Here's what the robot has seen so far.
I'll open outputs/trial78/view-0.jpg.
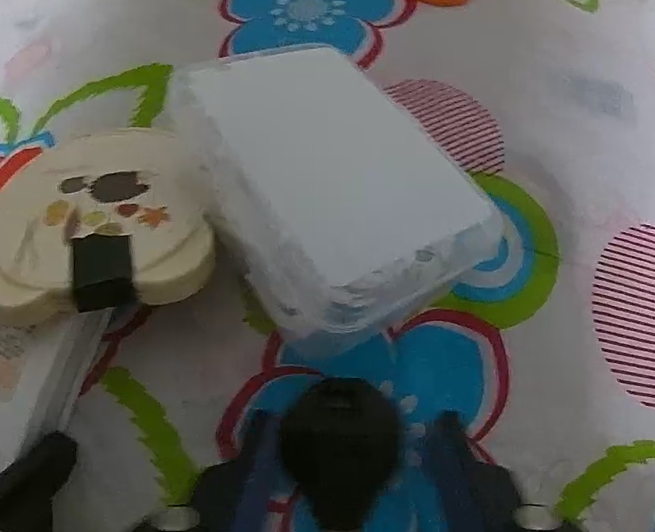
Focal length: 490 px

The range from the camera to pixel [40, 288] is 11.3 centimetres.
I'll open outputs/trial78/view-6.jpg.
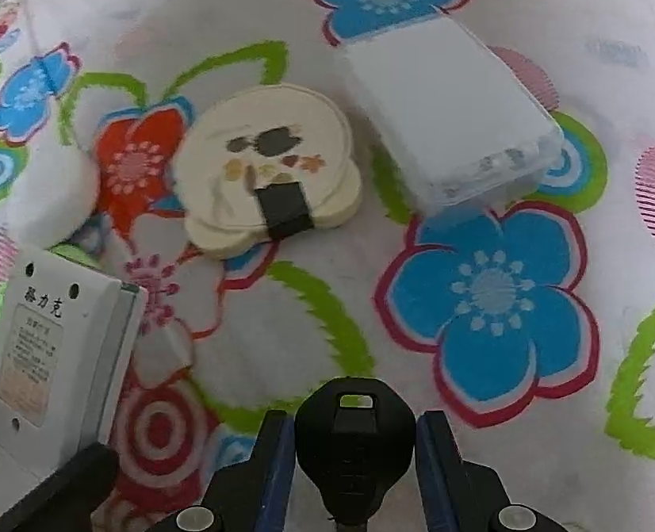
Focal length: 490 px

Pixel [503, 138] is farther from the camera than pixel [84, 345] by 3.5 centimetres.
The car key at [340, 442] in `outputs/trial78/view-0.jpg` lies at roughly 11.3 centimetres from the camera.
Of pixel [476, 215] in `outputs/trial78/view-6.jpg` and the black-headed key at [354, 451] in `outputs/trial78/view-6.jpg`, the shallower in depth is the black-headed key at [354, 451] in `outputs/trial78/view-6.jpg`.
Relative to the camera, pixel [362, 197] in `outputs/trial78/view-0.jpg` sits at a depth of 11.1 centimetres.
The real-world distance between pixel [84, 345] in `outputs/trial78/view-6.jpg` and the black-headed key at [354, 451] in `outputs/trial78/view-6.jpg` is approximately 7.4 centimetres.
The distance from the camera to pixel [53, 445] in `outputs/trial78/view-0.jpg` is 10.9 centimetres.
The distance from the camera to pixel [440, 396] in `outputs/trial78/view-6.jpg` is 15.0 centimetres.
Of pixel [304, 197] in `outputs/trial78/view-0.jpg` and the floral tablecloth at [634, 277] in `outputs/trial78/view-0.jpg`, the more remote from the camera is the floral tablecloth at [634, 277] in `outputs/trial78/view-0.jpg`.
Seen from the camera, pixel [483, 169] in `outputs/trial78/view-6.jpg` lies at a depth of 14.7 centimetres.
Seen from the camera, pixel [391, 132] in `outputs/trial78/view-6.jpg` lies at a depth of 16.0 centimetres.
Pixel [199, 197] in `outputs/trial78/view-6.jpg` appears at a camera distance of 18.5 centimetres.
